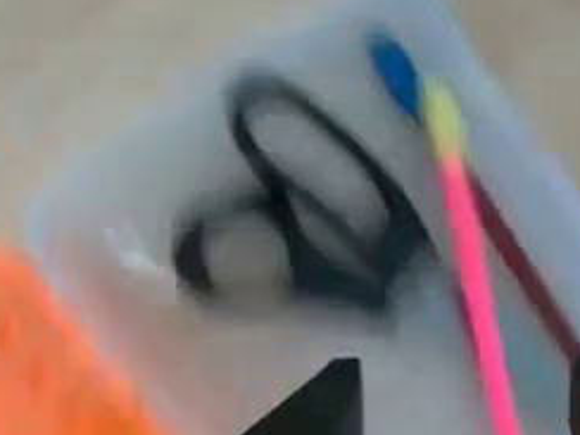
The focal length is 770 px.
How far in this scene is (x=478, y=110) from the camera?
0.24 metres

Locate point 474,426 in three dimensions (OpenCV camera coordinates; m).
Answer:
(0.060, 0.068, 0.243)

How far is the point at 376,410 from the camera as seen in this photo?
0.791ft

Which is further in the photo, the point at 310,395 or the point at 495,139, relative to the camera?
the point at 495,139

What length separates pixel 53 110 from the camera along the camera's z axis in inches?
9.44

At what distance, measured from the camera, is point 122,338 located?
0.24 m

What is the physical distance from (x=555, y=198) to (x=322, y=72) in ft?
0.28

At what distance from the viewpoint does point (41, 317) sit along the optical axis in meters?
0.24

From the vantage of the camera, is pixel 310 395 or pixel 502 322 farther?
pixel 502 322

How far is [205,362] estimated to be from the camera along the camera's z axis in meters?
0.24

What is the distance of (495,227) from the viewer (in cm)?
24.3

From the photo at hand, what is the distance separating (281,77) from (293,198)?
3.7 centimetres

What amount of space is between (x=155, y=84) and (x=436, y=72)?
0.282 feet

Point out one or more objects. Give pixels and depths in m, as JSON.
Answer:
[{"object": "pink pen", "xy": [481, 343], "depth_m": 0.243}]

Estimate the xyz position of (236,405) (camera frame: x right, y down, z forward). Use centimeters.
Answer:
(-1.6, 5.8, 23.9)

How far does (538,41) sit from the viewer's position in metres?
0.24

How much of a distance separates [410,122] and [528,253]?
2.26 inches

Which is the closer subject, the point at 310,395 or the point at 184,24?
the point at 310,395
